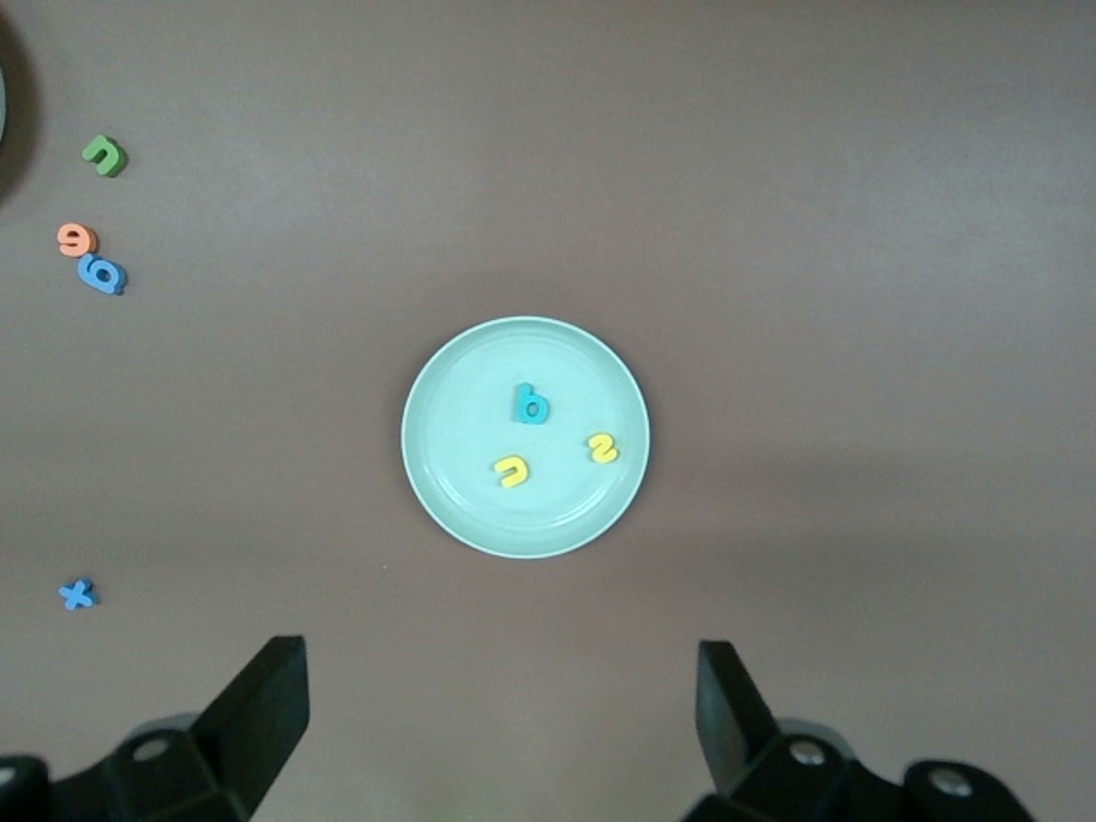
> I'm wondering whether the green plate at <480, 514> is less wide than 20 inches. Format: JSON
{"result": true}
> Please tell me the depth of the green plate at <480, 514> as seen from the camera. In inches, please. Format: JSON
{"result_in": 22.0}
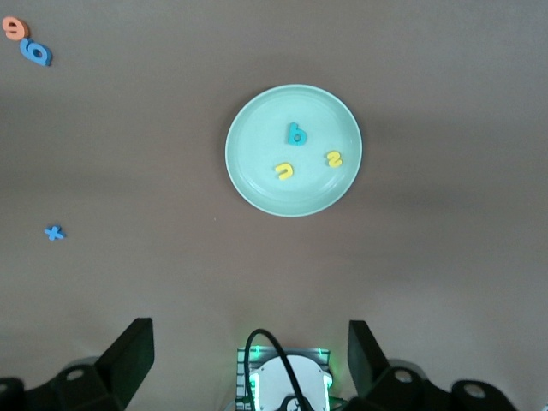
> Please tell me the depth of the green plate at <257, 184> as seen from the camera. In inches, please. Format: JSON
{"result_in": 20.4}
